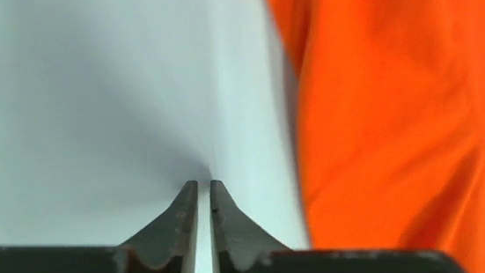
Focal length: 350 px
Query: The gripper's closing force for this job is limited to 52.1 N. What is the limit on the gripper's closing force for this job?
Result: The closing force is limited to 52.1 N.
Query: Is the orange cloth at column 380, row 92 found on the right side of the jaws from the camera's view?
Result: yes
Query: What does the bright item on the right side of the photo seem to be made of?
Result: It seems to be made of soft fabric.
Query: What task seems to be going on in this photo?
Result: A gripper seems to be getting ready to pick up or move an orange cloth on a pale surface.
Query: How much farther forward along the tool axis is the orange cloth at column 380, row 92 than the fingertips?
Result: roughly 3.1 centimeters
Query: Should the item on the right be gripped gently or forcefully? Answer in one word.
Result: Gently
